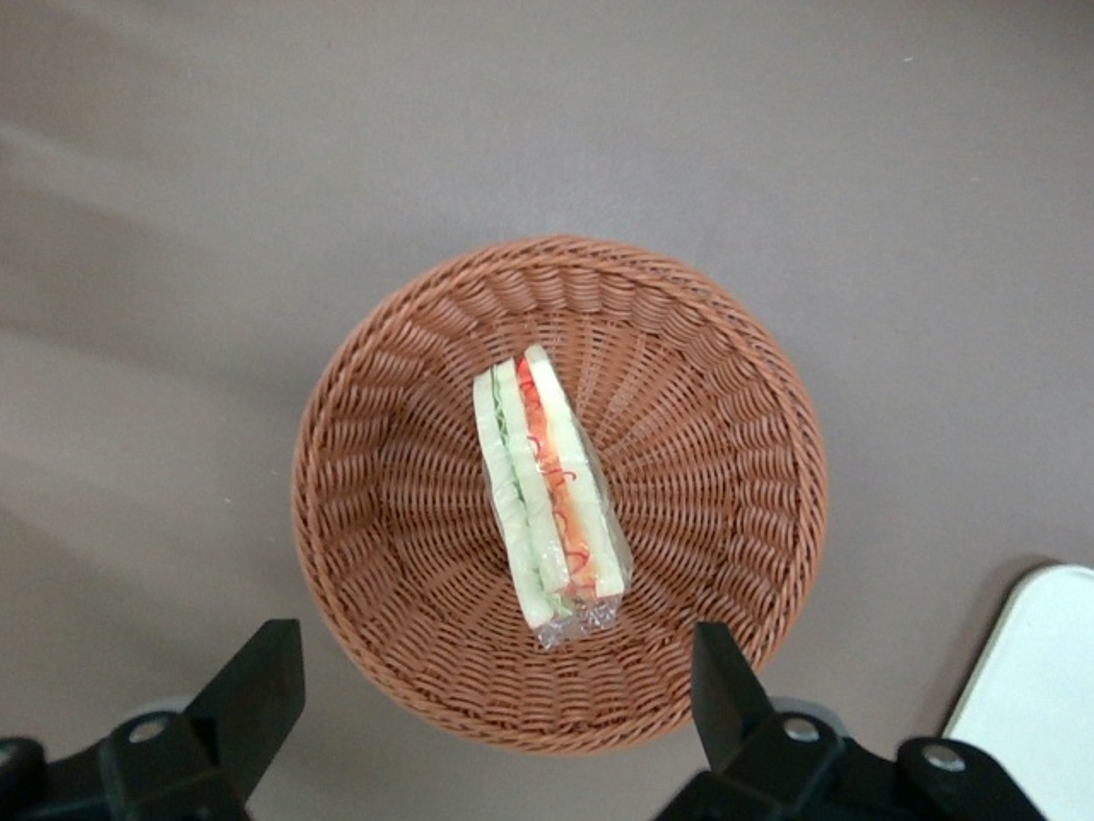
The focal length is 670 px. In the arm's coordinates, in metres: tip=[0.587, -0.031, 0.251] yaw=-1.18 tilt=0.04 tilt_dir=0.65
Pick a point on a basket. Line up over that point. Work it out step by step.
Basket: at (693, 409)
Going straight down, the gripper lands at: (527, 491)
Error right in the picture ≈ 0.095 m
Error up in the picture ≈ 0.028 m
Picture right, in the arm's axes = (cos(yaw), sin(yaw)) = (cos(-1.18), sin(-1.18)) = (0.381, -0.925)
Picture up, in the arm's axes = (-sin(yaw), cos(yaw)) = (0.925, 0.381)
Move = error right × picture right + error up × picture up = 0.095 × (0.381, -0.925) + 0.028 × (0.925, 0.381) = (0.062, -0.077) m
New position = tip + move = (0.587, -0.031) + (0.062, -0.077) = (0.649, -0.108) m
Distance to move = √(0.062² + (-0.077)²) = 0.099 m
Lined up to begin with (within 0.02 m)? 0.099 ≥ 0.02, so no
